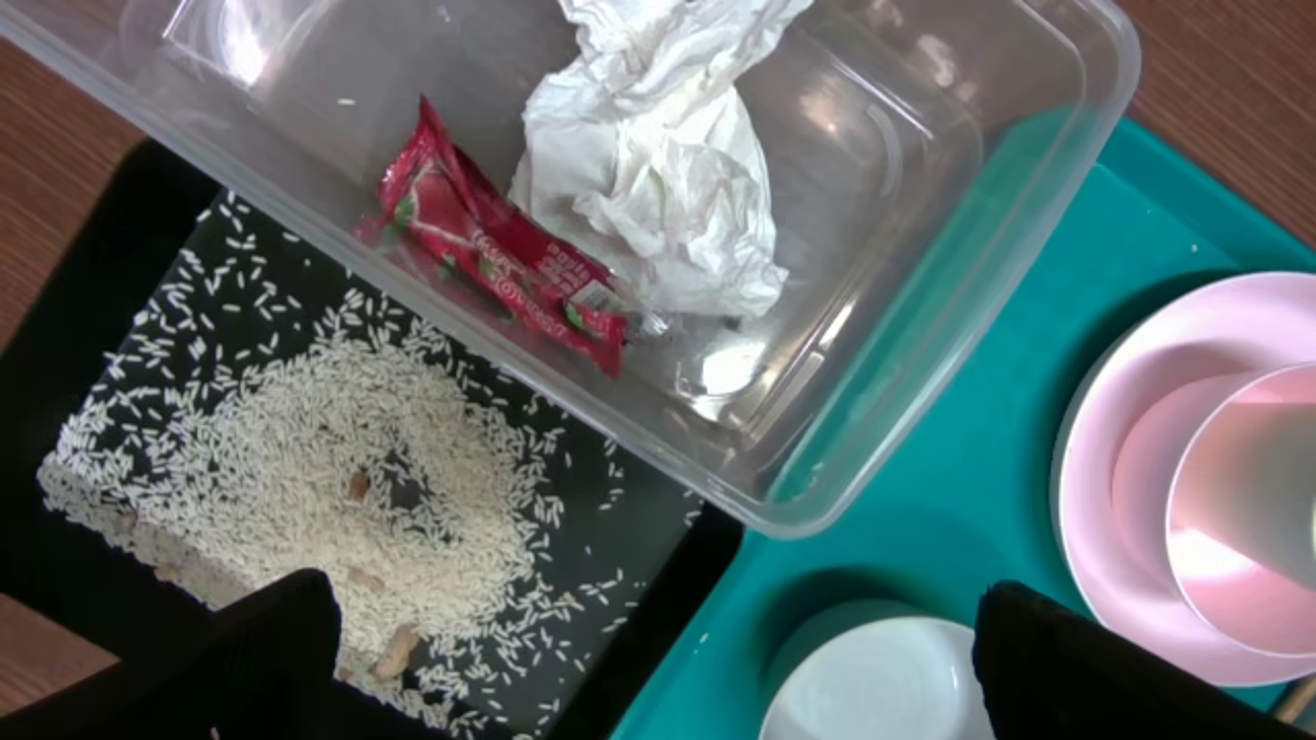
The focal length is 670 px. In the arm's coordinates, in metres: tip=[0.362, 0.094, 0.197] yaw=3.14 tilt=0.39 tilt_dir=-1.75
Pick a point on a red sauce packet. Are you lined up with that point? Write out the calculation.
Red sauce packet: pixel (441, 202)
Spot straight below the gripper: (631, 464)
Offset right in the image ≈ -0.072 m
Offset up in the image ≈ 0.086 m
Image right, in the arm's axes = (cos(yaw), sin(yaw)) = (cos(3.14), sin(3.14)) = (-1.000, 0.002)
Image up, in the arm's axes = (-sin(yaw), cos(yaw)) = (-0.002, -1.000)
Move = offset right × image right + offset up × image up = -0.072 × (-1.000, 0.002) + 0.086 × (-0.002, -1.000) = (0.072, -0.086) m
Target = tip + move = (0.362, 0.094) + (0.072, -0.086) = (0.434, 0.008) m
Distance to move = √(0.072² + (-0.086)²) = 0.112 m
Lined up (within 0.02 m)? 0.112 ≥ 0.02, so no
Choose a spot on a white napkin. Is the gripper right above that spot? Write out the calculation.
White napkin: pixel (642, 173)
Spot straight below the gripper: (631, 464)
Offset right in the image ≈ 0.005 m
Offset up in the image ≈ 0.097 m
Image right, in the arm's axes = (cos(yaw), sin(yaw)) = (cos(3.14), sin(3.14)) = (-1.000, 0.002)
Image up, in the arm's axes = (-sin(yaw), cos(yaw)) = (-0.002, -1.000)
Move = offset right × image right + offset up × image up = 0.005 × (-1.000, 0.002) + 0.097 × (-0.002, -1.000) = (-0.005, -0.097) m
Target = tip + move = (0.362, 0.094) + (-0.005, -0.097) = (0.357, -0.003) m
Distance to move = √((-0.005)² + (-0.097)²) = 0.097 m
Lined up (within 0.02 m)? 0.097 ≥ 0.02, so no
